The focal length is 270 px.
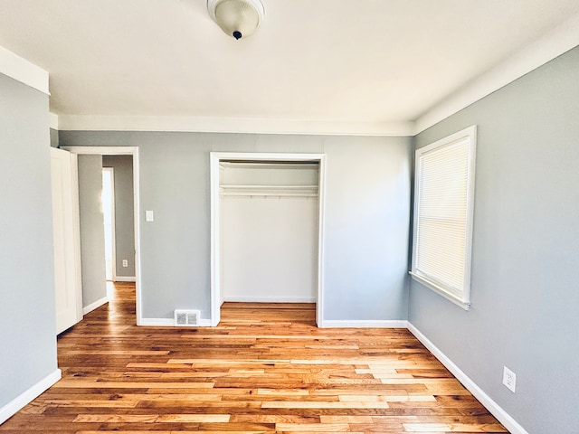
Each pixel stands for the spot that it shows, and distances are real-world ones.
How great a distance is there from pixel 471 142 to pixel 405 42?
3.26 ft

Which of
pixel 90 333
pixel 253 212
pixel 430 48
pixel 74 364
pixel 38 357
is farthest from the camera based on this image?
pixel 253 212

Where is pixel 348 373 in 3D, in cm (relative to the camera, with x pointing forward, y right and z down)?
(229, 50, 134)

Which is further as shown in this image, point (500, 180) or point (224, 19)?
point (500, 180)

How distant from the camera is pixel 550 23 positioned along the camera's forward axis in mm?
1398

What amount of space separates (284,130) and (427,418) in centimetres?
281

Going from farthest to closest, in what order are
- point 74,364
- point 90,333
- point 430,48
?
point 90,333, point 74,364, point 430,48

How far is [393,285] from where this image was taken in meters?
3.15

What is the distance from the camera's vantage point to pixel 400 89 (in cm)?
222

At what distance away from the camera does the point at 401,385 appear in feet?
7.04

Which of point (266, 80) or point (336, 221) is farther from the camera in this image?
point (336, 221)

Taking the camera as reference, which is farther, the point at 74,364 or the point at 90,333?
the point at 90,333

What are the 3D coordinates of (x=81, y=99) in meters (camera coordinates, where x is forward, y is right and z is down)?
(2.52, -1.95, -1.10)

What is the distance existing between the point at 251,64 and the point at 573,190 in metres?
1.98

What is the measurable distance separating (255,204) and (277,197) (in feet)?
1.11

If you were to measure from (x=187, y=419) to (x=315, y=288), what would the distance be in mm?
2475

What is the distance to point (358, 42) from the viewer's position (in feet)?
5.17

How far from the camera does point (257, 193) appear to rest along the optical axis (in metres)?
3.90

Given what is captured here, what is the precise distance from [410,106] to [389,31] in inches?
50.4

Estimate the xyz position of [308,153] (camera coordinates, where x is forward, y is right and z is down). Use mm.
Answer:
(3061, 211, -726)

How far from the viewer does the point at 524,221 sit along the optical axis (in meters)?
1.64

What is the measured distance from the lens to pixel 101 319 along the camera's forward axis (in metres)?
3.34

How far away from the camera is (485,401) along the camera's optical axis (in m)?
1.92
